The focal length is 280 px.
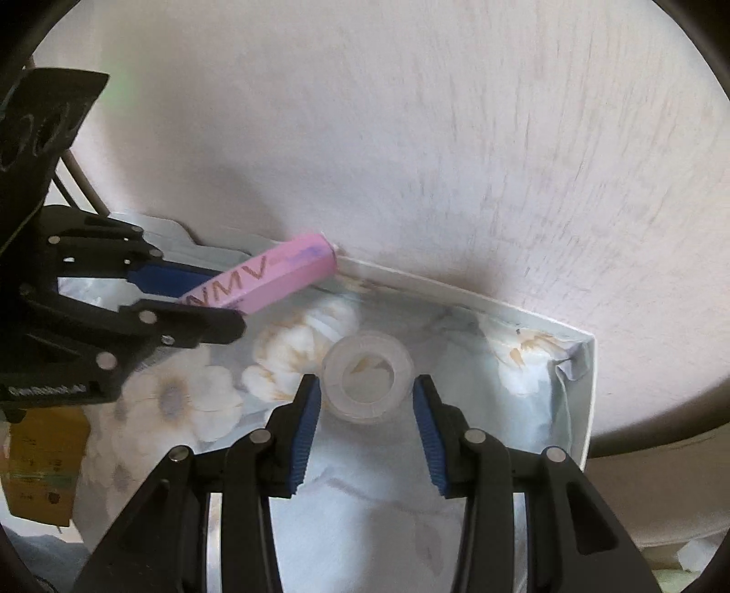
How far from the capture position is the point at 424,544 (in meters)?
0.15

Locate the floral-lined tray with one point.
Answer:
(588,365)

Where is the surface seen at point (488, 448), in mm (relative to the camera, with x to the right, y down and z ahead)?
(34, 38, 64)

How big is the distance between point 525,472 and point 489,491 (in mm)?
19

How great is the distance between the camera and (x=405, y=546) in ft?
0.49

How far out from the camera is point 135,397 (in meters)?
0.22

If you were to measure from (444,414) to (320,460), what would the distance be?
14.2 cm

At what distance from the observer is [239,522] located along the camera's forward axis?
4.2cm

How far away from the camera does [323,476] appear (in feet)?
0.59

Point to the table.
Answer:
(502, 160)

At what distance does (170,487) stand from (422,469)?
0.17 metres

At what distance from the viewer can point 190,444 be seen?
0.20 meters

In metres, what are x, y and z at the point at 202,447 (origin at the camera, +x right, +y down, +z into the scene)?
(-0.143, 0.123, 0.196)

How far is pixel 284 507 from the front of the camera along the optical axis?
17.0 cm

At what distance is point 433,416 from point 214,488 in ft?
0.23

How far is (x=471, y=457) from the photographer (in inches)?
2.56
